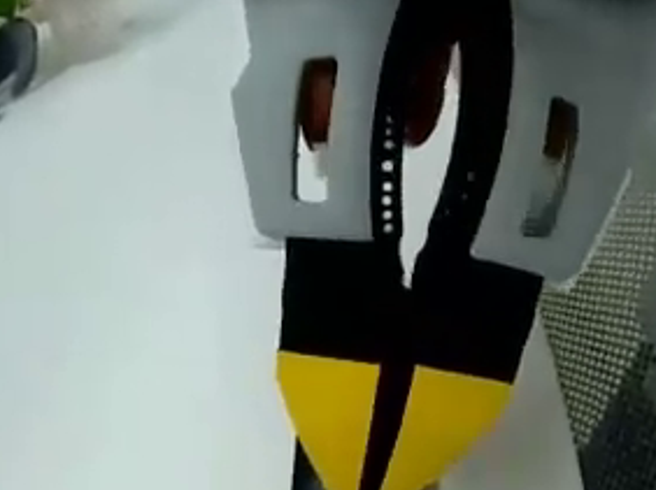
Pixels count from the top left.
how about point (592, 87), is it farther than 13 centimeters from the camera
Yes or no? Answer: No
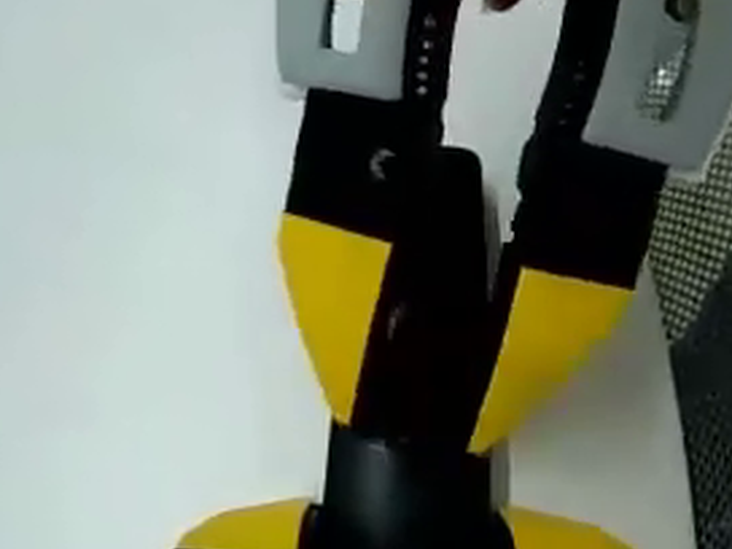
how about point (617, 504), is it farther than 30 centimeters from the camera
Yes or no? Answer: No
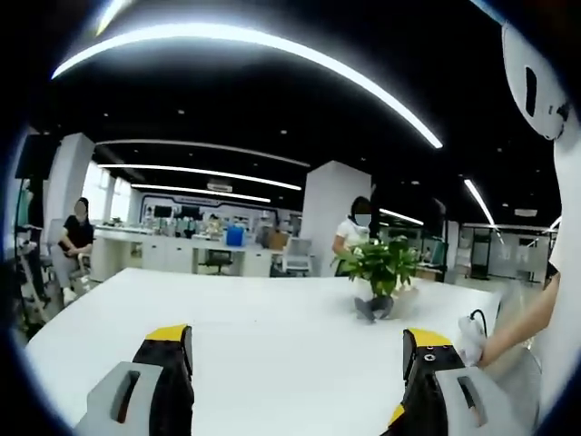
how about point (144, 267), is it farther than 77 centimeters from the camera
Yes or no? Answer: Yes
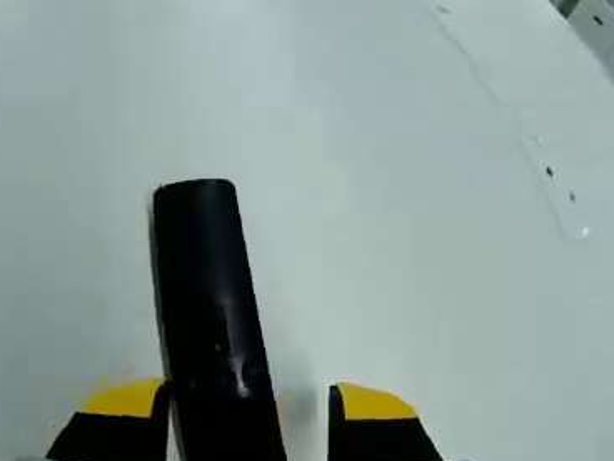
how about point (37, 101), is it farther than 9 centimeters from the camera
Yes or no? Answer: Yes
